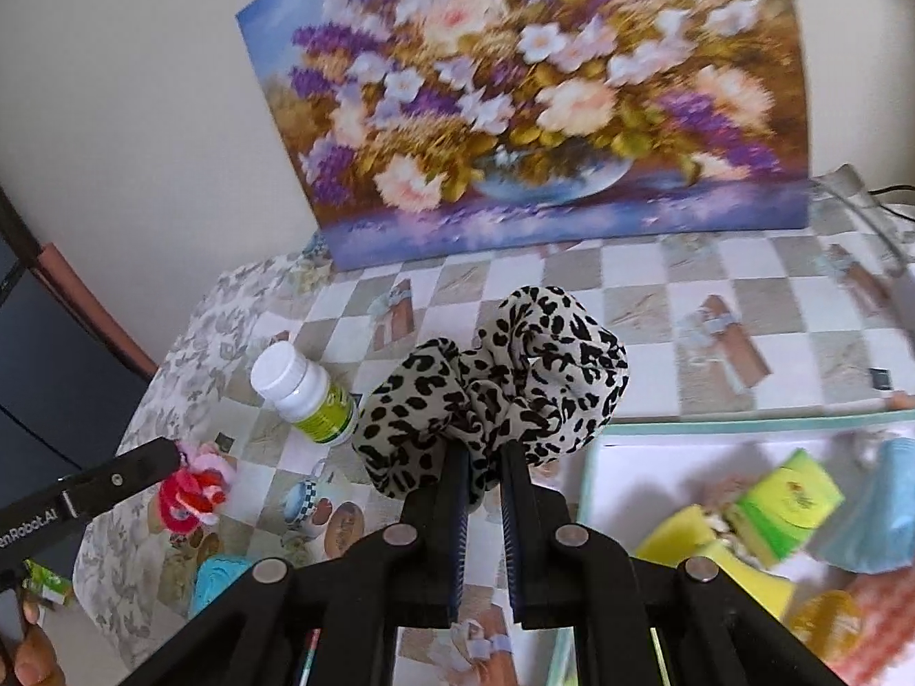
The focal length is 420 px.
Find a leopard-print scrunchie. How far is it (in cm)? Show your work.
Position in the image: (496, 380)
Endpoints: (367, 472), (612, 333)
Size in the image = √((612 - 367)² + (472 - 333)²) = 282 px
Physical size ≈ 9.4 cm
Depth = focal length · physical size / size in the image = 420 · 9.4 / 282 = 14.0 cm
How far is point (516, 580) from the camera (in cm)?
6.9
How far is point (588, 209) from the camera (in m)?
0.422
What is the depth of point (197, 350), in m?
0.599
